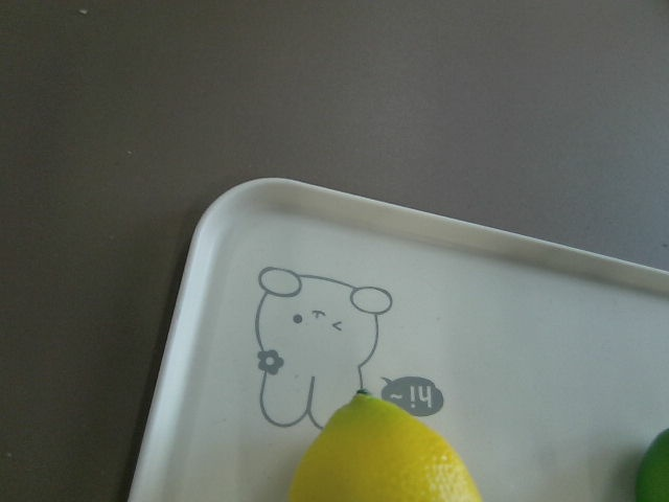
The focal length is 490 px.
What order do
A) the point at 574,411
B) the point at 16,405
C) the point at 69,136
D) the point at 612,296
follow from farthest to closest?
the point at 612,296 → the point at 574,411 → the point at 69,136 → the point at 16,405

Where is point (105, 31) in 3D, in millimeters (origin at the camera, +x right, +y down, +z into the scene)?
(-104, -100, 219)

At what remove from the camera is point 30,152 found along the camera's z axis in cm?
19.8

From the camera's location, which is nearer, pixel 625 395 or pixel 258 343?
pixel 258 343

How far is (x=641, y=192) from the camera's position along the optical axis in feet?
0.903

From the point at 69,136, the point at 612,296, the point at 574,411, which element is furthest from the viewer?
the point at 612,296

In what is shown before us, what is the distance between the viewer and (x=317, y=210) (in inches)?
8.59

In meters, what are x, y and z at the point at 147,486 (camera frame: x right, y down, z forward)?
(-0.067, 0.083, 0.173)

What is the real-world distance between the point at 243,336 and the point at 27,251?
3.51 inches

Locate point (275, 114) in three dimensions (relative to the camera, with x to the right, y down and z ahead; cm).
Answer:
(-2.8, -6.6, 23.0)

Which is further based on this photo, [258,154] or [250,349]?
[258,154]

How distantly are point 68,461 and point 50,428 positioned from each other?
1.4 centimetres

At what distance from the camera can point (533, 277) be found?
241 millimetres

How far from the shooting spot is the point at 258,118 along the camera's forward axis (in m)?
0.227

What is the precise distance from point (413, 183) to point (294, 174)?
0.059 metres

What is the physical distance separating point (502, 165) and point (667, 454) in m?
0.152

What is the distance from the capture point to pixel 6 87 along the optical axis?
0.202m

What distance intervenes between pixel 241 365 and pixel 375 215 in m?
0.088

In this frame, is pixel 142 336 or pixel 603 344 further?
pixel 603 344

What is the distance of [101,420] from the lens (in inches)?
7.07

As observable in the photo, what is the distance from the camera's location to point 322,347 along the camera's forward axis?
0.675 feet

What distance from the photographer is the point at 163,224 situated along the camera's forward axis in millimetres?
204

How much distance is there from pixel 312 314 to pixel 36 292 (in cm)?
10.7
